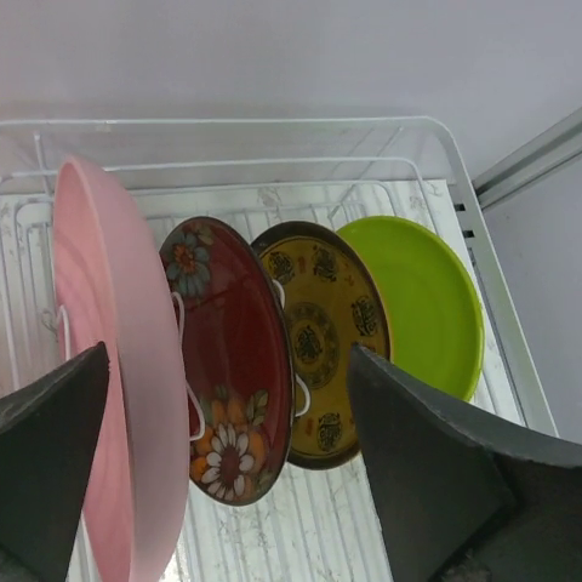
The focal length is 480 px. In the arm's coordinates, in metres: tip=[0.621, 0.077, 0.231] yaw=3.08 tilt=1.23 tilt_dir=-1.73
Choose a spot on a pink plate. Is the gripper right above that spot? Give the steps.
Pink plate: pixel (110, 284)
Spot straight below the gripper: (152, 418)
Offset right in the image ≈ -0.036 m
Offset up in the image ≈ 0.020 m
Image right, in the arm's axes = (cos(yaw), sin(yaw)) = (cos(3.08), sin(3.08)) = (-0.998, 0.062)
Image up, in the arm's axes = (-sin(yaw), cos(yaw)) = (-0.062, -0.998)
Move = offset right × image right + offset up × image up = -0.036 × (-0.998, 0.062) + 0.020 × (-0.062, -0.998) = (0.035, -0.022) m
Goal = tip + move = (0.621, 0.077) + (0.035, -0.022) = (0.656, 0.055) m
Length of the move = √(0.035² + (-0.022)²) = 0.041 m
Lined up (within 0.02 m)? 0.041 ≥ 0.02, so no
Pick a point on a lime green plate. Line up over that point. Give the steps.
Lime green plate: pixel (421, 278)
Spot straight below the gripper: (152, 418)
Offset right in the image ≈ 0.142 m
Offset up in the image ≈ 0.073 m
Image right, in the arm's axes = (cos(yaw), sin(yaw)) = (cos(3.08), sin(3.08)) = (-0.998, 0.062)
Image up, in the arm's axes = (-sin(yaw), cos(yaw)) = (-0.062, -0.998)
Move = offset right × image right + offset up × image up = 0.142 × (-0.998, 0.062) + 0.073 × (-0.062, -0.998) = (-0.146, -0.064) m
Goal = tip + move = (0.621, 0.077) + (-0.146, -0.064) = (0.475, 0.013) m
Length of the move = √((-0.146)² + (-0.064)²) = 0.159 m
Lined up already (within 0.02 m)? 0.159 ≥ 0.02, so no
